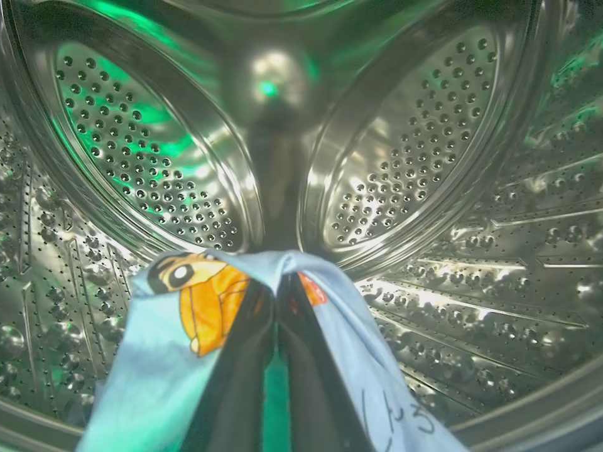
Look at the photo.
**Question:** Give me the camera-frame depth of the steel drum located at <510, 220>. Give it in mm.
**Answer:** 295 millimetres

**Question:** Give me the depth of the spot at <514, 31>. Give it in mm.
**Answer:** 268 millimetres

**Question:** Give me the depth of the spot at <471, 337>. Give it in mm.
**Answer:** 278 millimetres

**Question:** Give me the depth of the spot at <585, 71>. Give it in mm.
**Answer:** 237 millimetres

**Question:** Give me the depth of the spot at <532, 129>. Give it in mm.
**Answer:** 287 millimetres

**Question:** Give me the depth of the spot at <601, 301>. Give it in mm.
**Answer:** 210 millimetres

